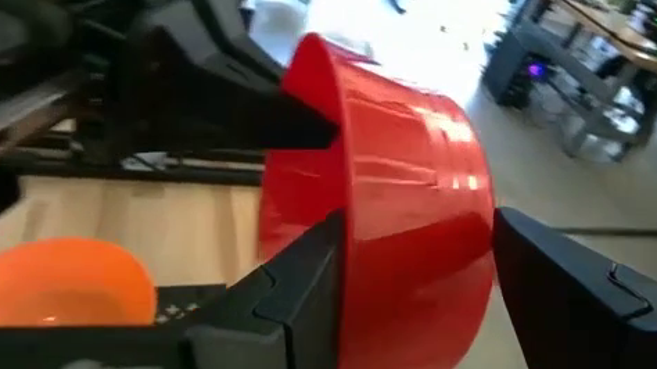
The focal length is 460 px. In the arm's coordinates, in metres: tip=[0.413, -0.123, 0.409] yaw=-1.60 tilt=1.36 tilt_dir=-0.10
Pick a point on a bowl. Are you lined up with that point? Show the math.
Bowl: pixel (392, 242)
Going straight down, the gripper lands at: (434, 233)
Offset right in the picture ~ -0.012 m
Offset up in the picture ~ -0.008 m
Picture right, in the arm's axes = (cos(yaw), sin(yaw)) = (cos(-1.60), sin(-1.60)) = (-0.029, -1.000)
Picture up, in the arm's axes = (-sin(yaw), cos(yaw)) = (1.000, -0.029)
Move = offset right * picture right + offset up * picture up = -0.012 * (-0.029, -1.000) + (-0.008) * (1.000, -0.029) = (-0.008, 0.012) m
Goal = tip + move = (0.413, -0.123) + (-0.008, 0.012) = (0.405, -0.111) m
Length of the move = sqrt((-0.008)**2 + 0.012**2) = 0.014 m
Lined up (within 0.02 m)? 0.014 < 0.02, so yes
